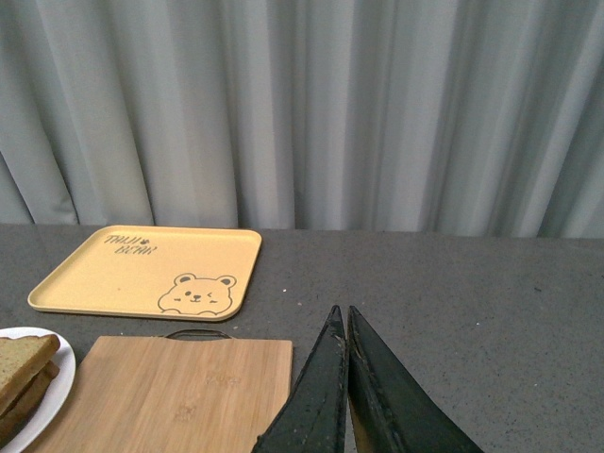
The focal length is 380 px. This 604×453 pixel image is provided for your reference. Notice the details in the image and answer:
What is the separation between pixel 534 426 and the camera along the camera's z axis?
0.374 m

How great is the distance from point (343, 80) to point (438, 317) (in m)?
0.385

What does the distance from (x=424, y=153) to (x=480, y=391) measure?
39.0 centimetres

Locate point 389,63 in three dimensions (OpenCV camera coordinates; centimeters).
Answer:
(14.0, -27.0, 60.3)

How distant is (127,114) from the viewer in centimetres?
63.6

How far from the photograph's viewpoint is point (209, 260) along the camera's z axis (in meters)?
0.629

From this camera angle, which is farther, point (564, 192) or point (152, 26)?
point (564, 192)

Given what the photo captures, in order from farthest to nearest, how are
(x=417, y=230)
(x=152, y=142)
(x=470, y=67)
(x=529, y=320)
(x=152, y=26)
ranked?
(x=417, y=230) → (x=152, y=142) → (x=470, y=67) → (x=152, y=26) → (x=529, y=320)

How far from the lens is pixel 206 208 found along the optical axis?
0.698 m

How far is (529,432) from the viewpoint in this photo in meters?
0.368

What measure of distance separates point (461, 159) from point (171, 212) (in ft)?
1.802

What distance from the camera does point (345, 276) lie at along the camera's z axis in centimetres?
59.2

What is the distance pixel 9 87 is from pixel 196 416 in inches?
23.62

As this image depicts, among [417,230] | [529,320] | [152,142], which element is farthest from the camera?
[417,230]

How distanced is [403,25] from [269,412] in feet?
1.855

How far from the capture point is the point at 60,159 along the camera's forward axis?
0.689 metres

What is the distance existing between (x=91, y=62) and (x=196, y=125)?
0.578 ft

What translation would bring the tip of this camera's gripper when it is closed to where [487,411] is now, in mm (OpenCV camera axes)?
(184, 166, 287)

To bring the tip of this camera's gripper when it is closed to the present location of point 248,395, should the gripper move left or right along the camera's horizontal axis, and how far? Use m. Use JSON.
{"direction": "left", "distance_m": 0.064}

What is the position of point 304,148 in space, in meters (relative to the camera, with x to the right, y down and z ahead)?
(0.003, -0.150, 0.683)

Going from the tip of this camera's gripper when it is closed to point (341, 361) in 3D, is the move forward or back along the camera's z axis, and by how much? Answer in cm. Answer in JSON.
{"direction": "back", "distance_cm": 2.3}

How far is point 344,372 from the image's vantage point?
77mm

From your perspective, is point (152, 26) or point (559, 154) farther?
point (559, 154)

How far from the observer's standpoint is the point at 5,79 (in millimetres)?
593

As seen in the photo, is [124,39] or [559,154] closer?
[124,39]

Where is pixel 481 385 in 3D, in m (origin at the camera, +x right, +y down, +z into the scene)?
(0.200, 0.172, 0.416)

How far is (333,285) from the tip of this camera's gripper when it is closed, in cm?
47.8
